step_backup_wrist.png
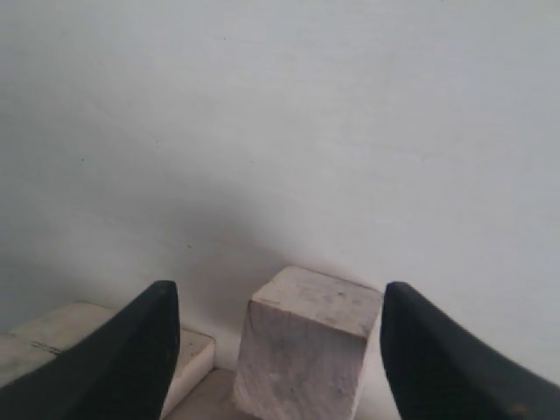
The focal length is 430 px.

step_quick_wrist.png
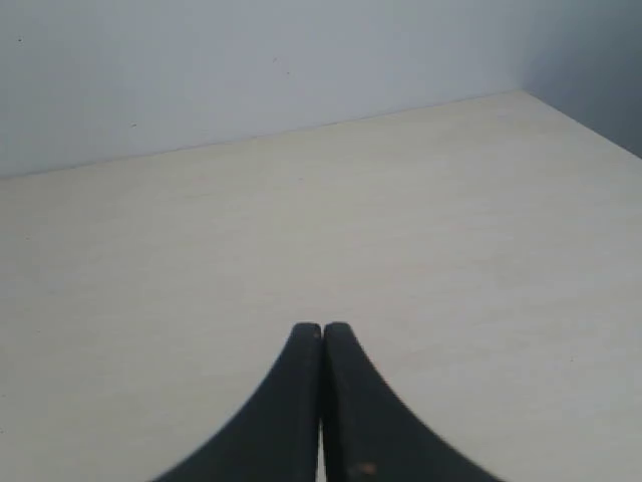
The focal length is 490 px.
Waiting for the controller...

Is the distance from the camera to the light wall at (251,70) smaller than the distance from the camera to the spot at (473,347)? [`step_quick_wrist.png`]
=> nope
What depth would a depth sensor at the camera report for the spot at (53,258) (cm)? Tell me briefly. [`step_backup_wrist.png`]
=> The spot at (53,258) is at a depth of 21.5 centimeters.
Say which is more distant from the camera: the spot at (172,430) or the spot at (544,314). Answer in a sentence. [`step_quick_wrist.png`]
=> Of the spot at (172,430) and the spot at (544,314), the one farther from the camera is the spot at (544,314).
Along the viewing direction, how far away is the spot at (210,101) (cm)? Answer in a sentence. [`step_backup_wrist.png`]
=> In camera coordinates, the spot at (210,101) has a depth of 17.2 centimeters.
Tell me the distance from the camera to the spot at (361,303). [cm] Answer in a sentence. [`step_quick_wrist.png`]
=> The z-distance from the camera to the spot at (361,303) is 38.4 centimeters.
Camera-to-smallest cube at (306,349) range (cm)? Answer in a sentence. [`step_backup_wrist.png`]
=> Relative to the camera, the smallest cube at (306,349) sits at a depth of 12.8 centimeters.
